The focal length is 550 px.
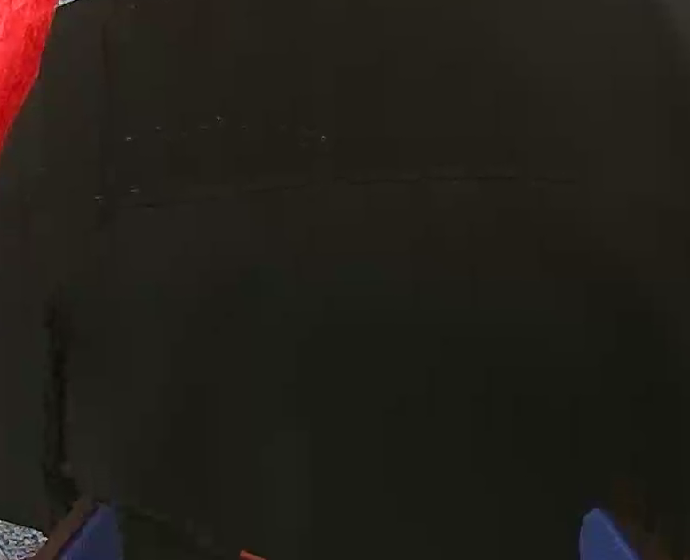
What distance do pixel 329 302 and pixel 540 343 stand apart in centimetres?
7.0

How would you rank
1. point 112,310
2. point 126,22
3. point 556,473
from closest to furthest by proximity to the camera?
1. point 556,473
2. point 112,310
3. point 126,22

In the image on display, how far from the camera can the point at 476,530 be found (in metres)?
0.157

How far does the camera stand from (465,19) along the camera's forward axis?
0.697 ft

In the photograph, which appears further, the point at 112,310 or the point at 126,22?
the point at 126,22

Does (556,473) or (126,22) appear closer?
(556,473)

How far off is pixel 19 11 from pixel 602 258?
0.387m

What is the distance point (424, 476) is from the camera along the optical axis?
0.534 feet

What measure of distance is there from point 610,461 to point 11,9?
43.7 centimetres

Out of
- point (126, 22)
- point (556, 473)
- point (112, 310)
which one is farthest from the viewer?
point (126, 22)

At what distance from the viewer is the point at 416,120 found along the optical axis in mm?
198

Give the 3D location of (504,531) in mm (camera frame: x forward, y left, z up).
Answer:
(156, -51, -79)

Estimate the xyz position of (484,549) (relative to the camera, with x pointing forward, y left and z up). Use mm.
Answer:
(155, -45, -85)

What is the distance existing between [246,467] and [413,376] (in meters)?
0.062

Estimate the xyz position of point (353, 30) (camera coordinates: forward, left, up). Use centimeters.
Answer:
(21.5, -0.4, 10.5)

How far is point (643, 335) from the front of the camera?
16.6 centimetres

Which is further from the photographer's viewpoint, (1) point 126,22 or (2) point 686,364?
(1) point 126,22

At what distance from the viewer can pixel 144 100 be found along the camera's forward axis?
0.708 ft

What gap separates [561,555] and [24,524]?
0.659 ft

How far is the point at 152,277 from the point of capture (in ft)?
0.624

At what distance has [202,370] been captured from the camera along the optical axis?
0.179 meters

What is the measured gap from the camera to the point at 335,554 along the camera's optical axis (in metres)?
0.161

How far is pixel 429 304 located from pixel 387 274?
0.017 meters
